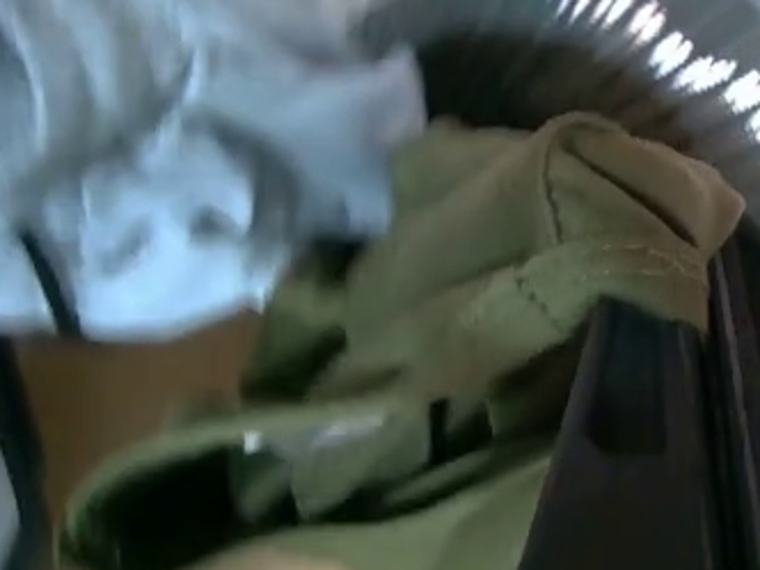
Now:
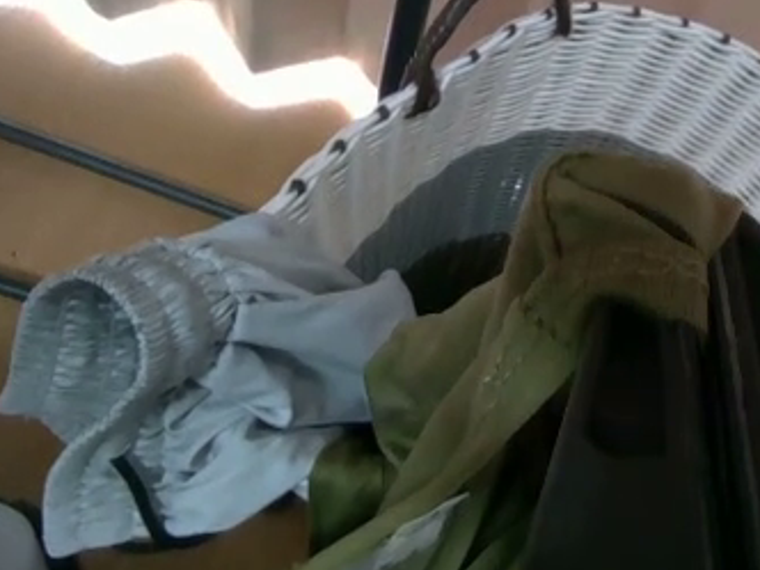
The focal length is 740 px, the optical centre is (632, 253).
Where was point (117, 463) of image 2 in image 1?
[16, 229]
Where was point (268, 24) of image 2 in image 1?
out of view
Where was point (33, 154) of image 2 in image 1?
out of view
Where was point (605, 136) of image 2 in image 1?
out of view
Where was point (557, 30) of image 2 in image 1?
out of view
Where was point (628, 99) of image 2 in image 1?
out of view
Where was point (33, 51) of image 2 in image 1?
out of view
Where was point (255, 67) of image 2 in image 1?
out of view
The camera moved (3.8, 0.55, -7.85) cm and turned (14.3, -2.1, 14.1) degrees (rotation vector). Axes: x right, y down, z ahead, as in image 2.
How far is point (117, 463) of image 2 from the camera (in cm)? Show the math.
Same point in image 1: (16, 229)
Lens distortion: too large to triangulate
Estimated depth ≈ 30.1 cm
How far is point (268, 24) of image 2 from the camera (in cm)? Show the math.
Same point in image 1: out of view, so can't triangulate
Estimated depth ≈ 82.1 cm
